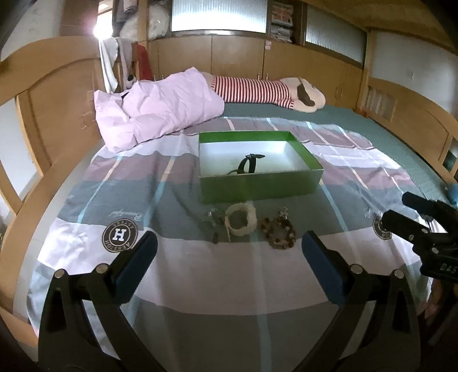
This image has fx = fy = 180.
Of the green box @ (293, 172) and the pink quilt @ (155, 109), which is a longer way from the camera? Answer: The pink quilt is farther.
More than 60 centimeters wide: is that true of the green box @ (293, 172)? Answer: No.
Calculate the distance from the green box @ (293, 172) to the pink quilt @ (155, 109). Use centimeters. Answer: I get 52.5 centimeters.
